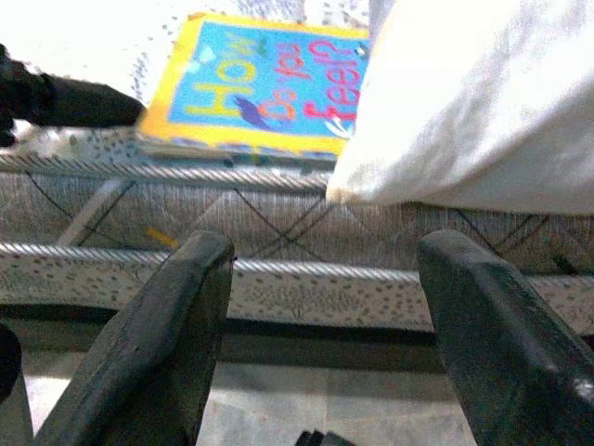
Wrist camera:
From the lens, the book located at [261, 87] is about 29.9 cm away.
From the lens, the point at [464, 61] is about 16.7 cm away.
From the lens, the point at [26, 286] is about 36.6 cm away.
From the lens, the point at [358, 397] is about 56.0 cm away.
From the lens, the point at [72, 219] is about 26.9 cm away.
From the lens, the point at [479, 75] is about 16.6 cm away.
